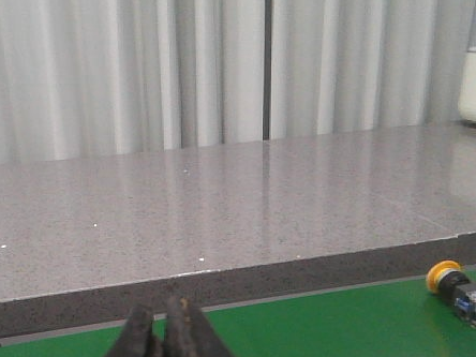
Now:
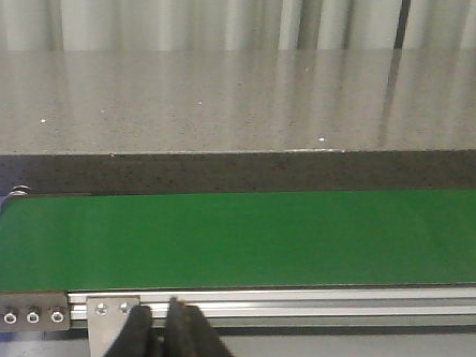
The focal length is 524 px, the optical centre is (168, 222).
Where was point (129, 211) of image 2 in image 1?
out of view
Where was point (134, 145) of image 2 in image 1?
[36, 286]
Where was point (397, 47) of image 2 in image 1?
[265, 138]
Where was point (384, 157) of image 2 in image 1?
[253, 270]
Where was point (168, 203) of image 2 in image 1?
[72, 344]
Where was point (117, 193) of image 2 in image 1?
[24, 333]
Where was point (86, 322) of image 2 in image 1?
out of view
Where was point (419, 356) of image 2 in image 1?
out of view
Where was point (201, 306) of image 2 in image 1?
out of view
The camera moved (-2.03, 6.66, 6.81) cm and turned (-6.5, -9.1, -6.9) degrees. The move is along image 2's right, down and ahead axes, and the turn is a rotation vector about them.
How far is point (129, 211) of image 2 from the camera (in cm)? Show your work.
In image 1: out of view, so can't triangulate
Depth: about 43.3 cm
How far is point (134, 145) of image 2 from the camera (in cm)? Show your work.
In image 1: (36, 286)
Lens distortion: small
Without the rotation = (36, 286) rotated by (6.5, 9.1, 6.9) degrees = (119, 215)
Disparity in y = 215 - 145 = 70 px
Pixels from centre = 215 - 222 = -7 px
Depth = (focal length * move down - pixels from centre * move ahead) / disparity = (524 * 6.66 - (-7) * 6.81) / 70 = (3489.84 - (-47.67)) / 70 = 3537.51 / 70 = 50.5 cm
